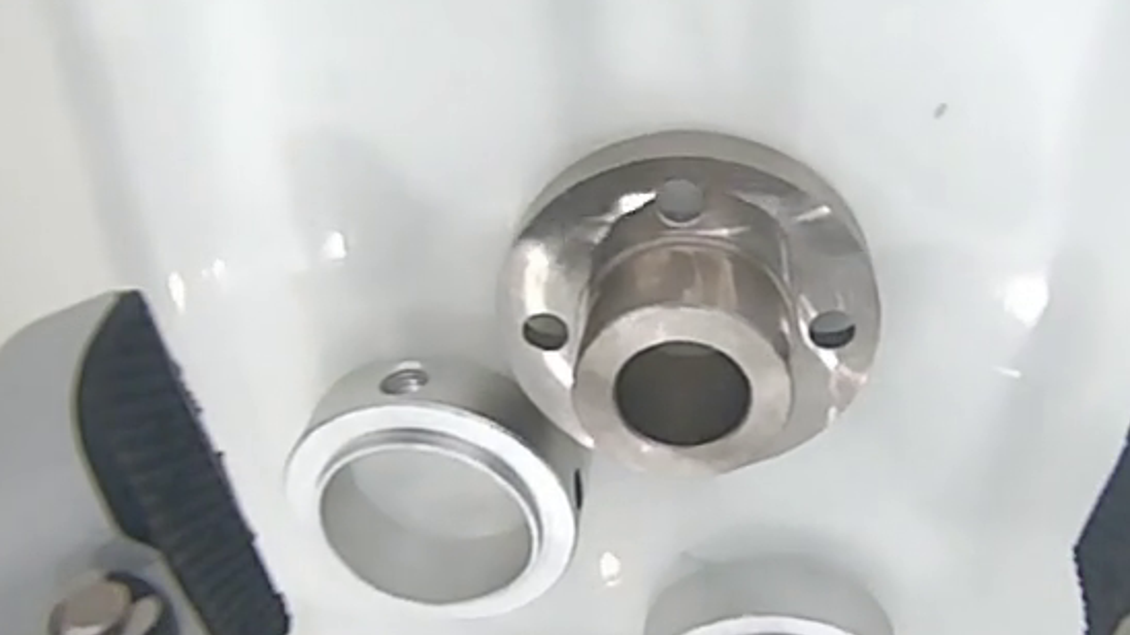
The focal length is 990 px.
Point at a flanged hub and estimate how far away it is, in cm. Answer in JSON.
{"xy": [691, 322], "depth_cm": 12.5}
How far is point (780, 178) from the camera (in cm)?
13.2
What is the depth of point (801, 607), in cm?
17.5
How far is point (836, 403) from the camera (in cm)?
14.8
